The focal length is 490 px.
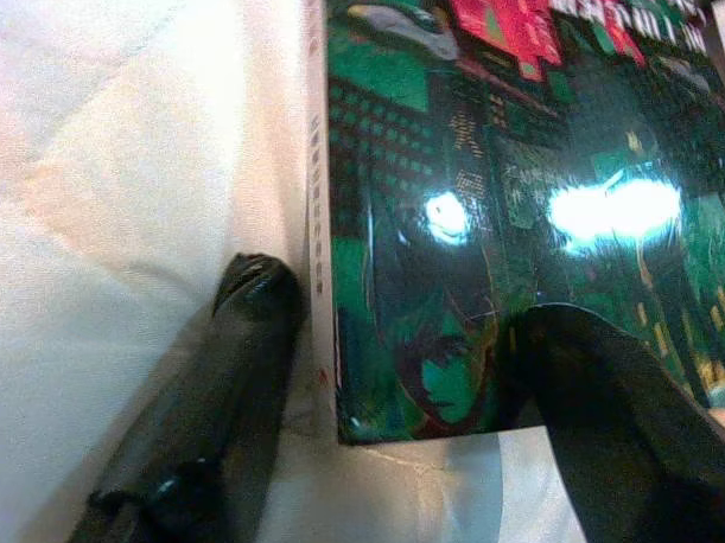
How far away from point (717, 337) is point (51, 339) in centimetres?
15.4

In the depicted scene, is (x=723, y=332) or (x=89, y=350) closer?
(x=89, y=350)

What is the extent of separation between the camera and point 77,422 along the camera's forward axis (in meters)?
0.075

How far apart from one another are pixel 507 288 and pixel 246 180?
58 millimetres

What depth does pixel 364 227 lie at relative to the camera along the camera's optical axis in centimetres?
8.9

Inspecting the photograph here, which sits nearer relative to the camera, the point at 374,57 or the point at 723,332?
the point at 374,57

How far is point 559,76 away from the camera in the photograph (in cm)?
12.3

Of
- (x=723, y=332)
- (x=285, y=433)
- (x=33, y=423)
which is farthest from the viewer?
(x=723, y=332)

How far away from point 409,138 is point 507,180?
25 millimetres

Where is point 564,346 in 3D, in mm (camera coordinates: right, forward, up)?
(34, 80, -13)

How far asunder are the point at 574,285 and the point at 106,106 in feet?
0.336

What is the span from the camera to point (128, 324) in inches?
3.30

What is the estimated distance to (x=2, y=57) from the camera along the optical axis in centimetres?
7.8

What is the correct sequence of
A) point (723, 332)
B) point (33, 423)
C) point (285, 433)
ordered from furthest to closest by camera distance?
point (723, 332) → point (285, 433) → point (33, 423)

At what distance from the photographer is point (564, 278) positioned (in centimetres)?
10.8

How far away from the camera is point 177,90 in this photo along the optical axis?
94 millimetres

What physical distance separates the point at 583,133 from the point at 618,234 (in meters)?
0.027

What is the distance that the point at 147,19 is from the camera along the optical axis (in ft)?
0.304

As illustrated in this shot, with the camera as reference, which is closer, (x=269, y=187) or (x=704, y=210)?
(x=269, y=187)

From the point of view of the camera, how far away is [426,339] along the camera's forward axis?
8.9cm

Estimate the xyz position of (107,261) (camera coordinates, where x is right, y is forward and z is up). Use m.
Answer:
(-0.044, 0.083, 0.002)

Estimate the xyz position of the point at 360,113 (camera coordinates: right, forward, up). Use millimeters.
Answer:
(0, 95, 31)
